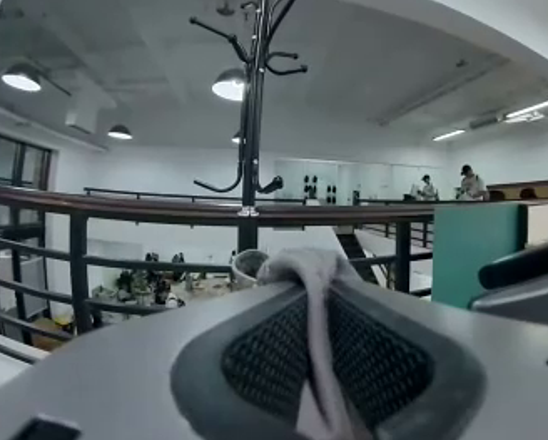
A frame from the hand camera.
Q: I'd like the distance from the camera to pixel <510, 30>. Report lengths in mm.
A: It's roughly 968 millimeters from the lens.
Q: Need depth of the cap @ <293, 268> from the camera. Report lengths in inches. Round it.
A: It's about 4 inches away.
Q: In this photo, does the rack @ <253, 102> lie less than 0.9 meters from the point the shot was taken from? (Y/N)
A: Y.
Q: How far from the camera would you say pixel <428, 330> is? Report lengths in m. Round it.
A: It's about 0.07 meters away.
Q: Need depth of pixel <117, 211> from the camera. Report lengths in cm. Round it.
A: Roughly 90 centimeters from the viewpoint.
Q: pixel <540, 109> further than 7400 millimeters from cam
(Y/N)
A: N.
